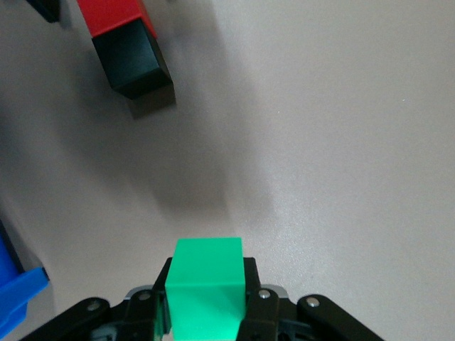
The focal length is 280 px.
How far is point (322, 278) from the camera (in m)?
0.217
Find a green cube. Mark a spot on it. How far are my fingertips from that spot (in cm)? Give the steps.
Where the fingertips would meet: at (211, 271), depth ≈ 16.4 cm
Green cube: at (206, 276), depth ≈ 12.2 cm
Ahead = object depth - fingertip depth = 12.2 - 16.4 = -4.2 cm
Right of the fingertips ≈ 0.1 cm
Down from the fingertips ≈ -1.3 cm
Distance = sqrt(ahead^2 + right^2 + down^2) = sqrt((-4.2)^2 + 0.1^2 + (-1.3)^2) = 4.4 cm
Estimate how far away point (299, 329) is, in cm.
10.3
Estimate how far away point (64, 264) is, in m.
0.218
